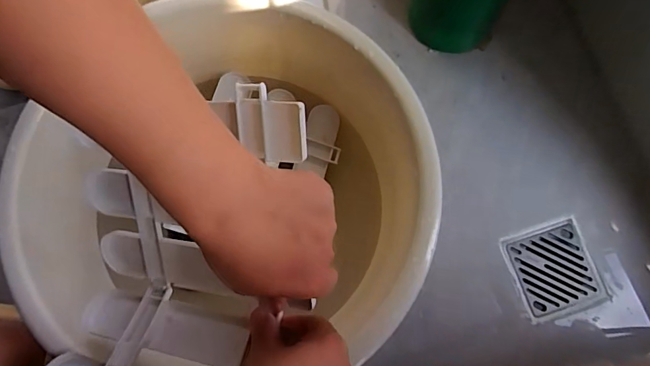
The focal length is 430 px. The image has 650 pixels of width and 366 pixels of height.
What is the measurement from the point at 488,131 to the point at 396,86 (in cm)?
23.2

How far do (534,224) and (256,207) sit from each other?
433 mm

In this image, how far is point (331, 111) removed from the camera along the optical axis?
526 millimetres

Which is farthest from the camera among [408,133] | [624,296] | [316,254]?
[624,296]

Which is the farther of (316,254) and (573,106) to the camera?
(573,106)

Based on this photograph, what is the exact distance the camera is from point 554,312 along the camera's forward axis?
1.707ft

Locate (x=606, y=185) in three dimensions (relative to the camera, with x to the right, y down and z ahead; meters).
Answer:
(0.365, 0.003, 0.558)

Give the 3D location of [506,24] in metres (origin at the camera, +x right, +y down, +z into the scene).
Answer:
(0.247, -0.215, 0.584)

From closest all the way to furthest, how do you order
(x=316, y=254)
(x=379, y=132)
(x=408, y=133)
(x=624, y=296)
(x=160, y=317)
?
1. (x=316, y=254)
2. (x=160, y=317)
3. (x=408, y=133)
4. (x=379, y=132)
5. (x=624, y=296)

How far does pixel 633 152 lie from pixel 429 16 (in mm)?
321

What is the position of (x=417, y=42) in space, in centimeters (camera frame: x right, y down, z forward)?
(12.9, -19.6, 60.1)

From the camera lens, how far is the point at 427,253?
0.370 meters

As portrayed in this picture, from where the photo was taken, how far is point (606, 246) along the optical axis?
0.545 metres

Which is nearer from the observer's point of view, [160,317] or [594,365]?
[160,317]

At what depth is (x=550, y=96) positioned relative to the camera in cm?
58.0

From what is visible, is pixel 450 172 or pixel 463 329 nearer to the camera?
pixel 463 329

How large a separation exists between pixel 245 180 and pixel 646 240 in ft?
1.818

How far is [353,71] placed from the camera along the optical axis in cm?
44.5

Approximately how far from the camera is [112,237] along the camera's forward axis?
36.6 centimetres

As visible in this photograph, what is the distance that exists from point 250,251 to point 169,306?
0.518ft

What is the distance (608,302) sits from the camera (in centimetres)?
52.3

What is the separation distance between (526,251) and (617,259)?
0.383 feet

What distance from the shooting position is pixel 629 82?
54.8 centimetres
